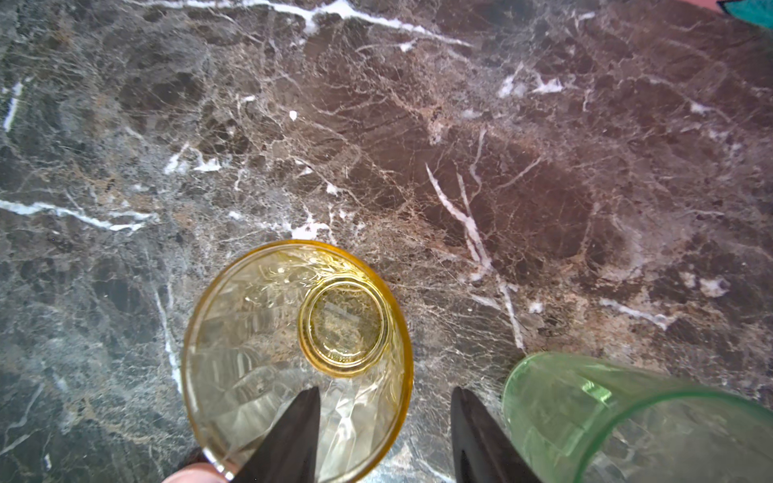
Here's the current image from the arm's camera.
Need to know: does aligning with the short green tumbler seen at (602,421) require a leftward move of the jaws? No.
